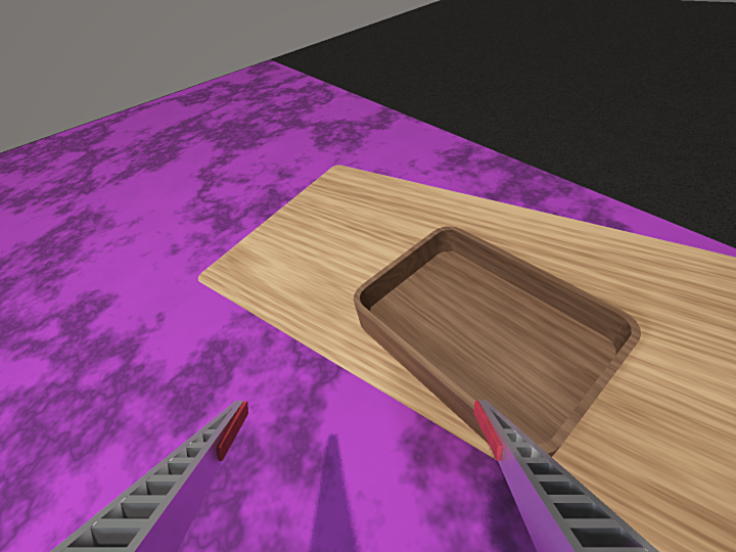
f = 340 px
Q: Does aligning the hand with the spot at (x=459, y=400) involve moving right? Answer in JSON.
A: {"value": true}
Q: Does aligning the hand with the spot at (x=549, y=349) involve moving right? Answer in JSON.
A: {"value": true}
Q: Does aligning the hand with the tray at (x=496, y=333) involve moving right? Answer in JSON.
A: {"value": true}
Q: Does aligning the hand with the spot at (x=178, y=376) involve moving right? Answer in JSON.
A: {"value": false}
